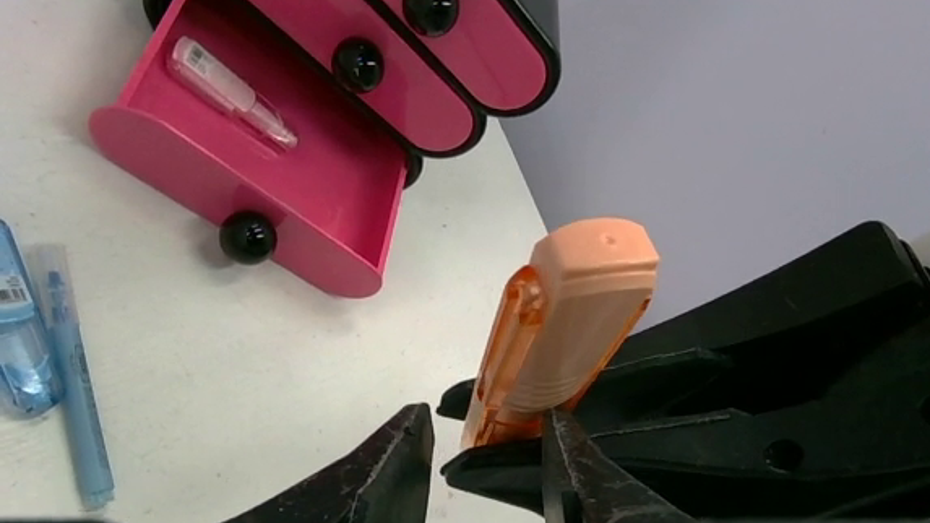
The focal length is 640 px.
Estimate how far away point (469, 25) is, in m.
0.358
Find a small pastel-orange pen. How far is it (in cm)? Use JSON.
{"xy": [572, 306], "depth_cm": 11.2}
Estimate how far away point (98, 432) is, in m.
0.277
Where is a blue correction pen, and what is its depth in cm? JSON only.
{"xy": [94, 481], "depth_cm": 27.1}
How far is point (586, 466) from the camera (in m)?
0.103
